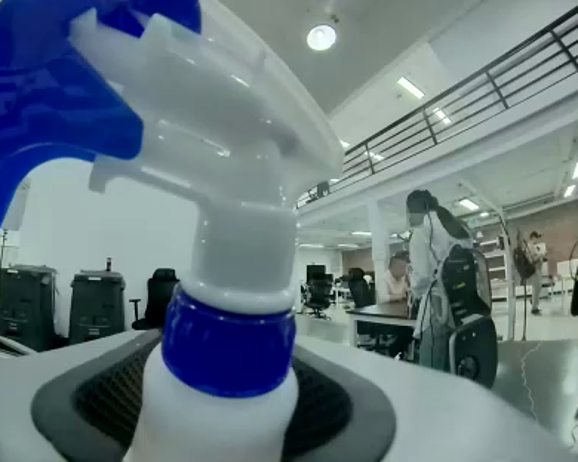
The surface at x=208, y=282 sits 0.067 m from the camera.
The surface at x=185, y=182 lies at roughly 0.066 m from the camera.
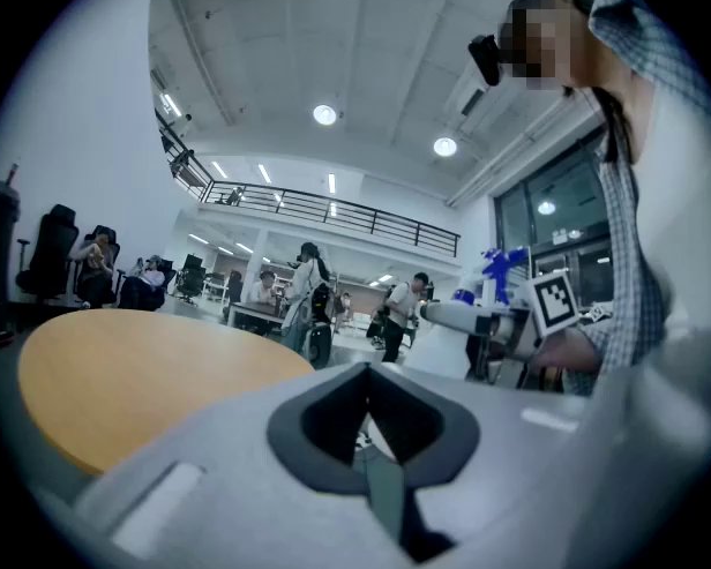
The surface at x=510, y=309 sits 0.184 m from the camera.
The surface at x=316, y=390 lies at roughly 0.068 m from the camera.
